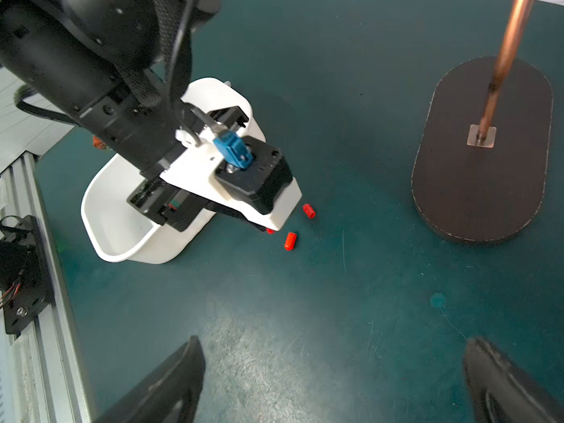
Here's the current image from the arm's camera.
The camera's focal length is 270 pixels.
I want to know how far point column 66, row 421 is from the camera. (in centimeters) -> 37.2 centimetres
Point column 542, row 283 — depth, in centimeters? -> 21.1 centimetres
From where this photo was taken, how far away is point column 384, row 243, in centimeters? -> 28.7 centimetres
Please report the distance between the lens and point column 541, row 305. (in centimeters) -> 20.6 centimetres
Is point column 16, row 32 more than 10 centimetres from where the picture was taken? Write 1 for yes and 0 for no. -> 1
